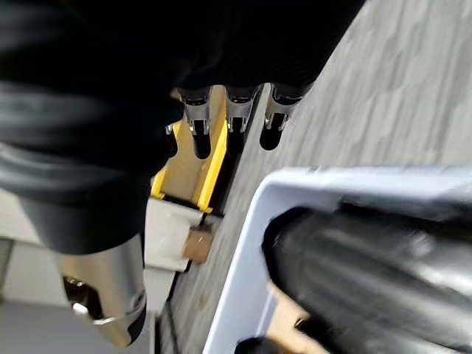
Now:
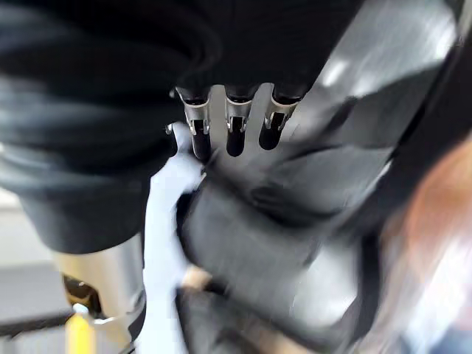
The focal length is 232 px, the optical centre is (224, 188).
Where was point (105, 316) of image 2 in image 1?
on the gripper
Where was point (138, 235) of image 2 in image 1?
on the gripper
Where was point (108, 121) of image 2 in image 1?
on the gripper
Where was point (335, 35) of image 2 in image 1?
on the gripper
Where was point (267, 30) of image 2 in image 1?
on the gripper
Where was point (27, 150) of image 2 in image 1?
on the gripper
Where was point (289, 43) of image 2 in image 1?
on the gripper
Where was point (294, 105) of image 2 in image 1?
on the gripper
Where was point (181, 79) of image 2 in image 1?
on the gripper
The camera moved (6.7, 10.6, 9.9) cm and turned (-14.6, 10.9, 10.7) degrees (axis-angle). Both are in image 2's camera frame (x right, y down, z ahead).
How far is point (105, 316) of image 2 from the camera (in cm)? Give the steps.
Match in image 1: it moves with the camera, so can't triangulate
Depth by eye ~ 10.9 cm
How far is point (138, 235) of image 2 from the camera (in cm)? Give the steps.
Match in image 1: it moves with the camera, so can't triangulate
Depth by eye ~ 9.6 cm
